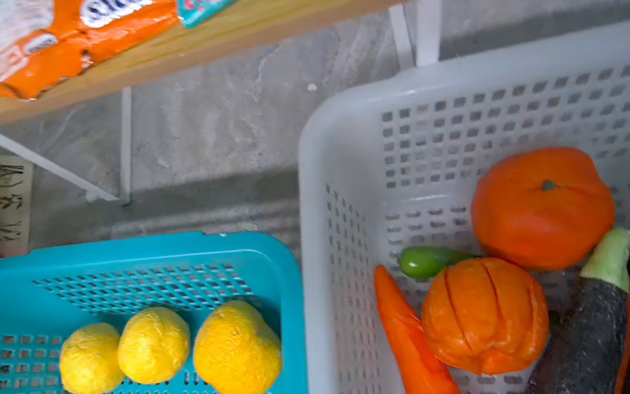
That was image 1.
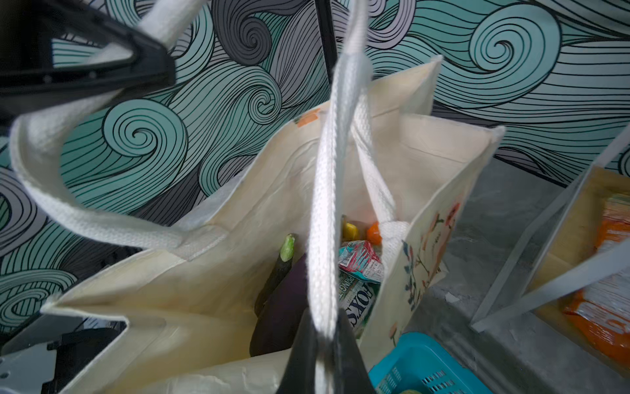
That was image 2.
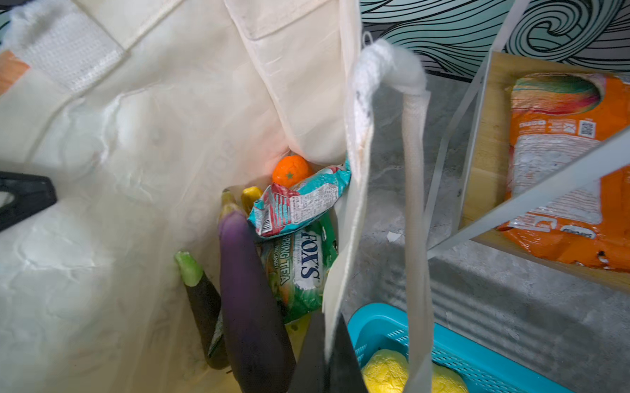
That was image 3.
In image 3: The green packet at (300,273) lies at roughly 0.20 metres from the camera.
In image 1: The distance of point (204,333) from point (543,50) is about 0.26 metres.
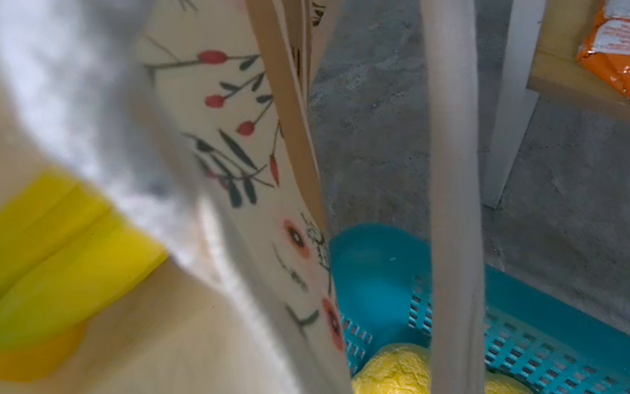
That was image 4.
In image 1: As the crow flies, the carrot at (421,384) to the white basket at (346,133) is 0.16 metres.
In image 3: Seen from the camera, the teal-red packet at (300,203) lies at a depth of 0.20 metres.
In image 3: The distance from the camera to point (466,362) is 0.22 metres.
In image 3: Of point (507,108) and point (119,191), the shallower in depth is point (119,191).
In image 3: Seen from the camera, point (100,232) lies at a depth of 0.16 metres.
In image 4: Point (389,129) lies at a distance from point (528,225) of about 0.13 metres.
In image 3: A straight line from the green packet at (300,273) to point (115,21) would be 0.18 metres long.
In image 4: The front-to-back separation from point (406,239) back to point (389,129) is 0.14 metres.
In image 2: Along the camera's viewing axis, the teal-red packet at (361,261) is 0.33 metres out.
